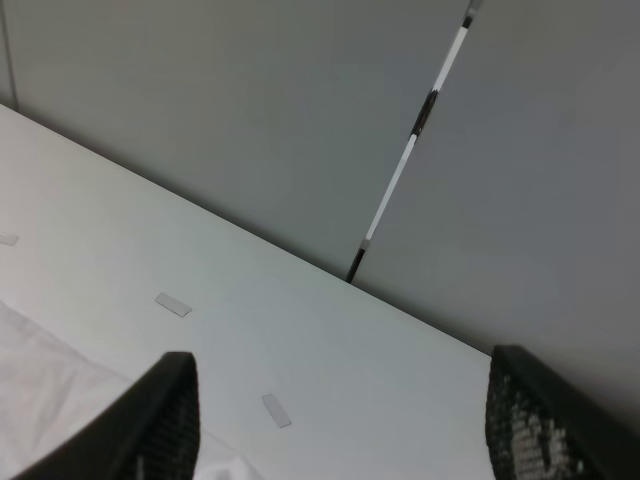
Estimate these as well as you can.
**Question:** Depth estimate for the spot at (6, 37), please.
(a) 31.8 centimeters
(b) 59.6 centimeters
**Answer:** (b)

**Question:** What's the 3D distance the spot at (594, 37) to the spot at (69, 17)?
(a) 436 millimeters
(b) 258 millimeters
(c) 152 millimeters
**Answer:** (a)

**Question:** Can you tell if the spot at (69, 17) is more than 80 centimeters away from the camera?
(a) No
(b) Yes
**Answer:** (a)

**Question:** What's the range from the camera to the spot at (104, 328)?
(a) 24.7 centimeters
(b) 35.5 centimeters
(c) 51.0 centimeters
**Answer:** (c)

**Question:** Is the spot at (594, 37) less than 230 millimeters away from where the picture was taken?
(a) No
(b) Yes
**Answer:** (a)

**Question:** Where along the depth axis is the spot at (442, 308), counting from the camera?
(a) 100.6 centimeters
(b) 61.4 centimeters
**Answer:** (b)

